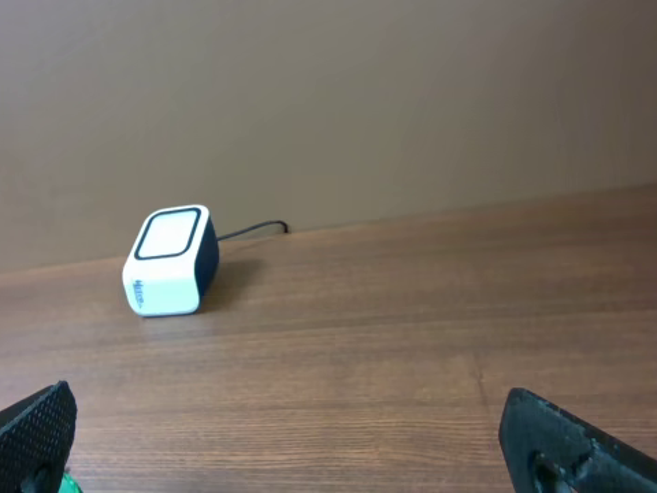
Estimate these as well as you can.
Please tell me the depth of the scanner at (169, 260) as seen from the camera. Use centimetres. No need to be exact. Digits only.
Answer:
48
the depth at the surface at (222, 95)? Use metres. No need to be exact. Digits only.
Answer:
0.56
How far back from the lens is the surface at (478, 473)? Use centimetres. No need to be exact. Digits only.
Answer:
28
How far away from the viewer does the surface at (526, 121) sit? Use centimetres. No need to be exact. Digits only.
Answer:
57
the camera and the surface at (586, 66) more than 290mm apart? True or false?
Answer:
true
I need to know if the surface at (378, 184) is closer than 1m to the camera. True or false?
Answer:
true
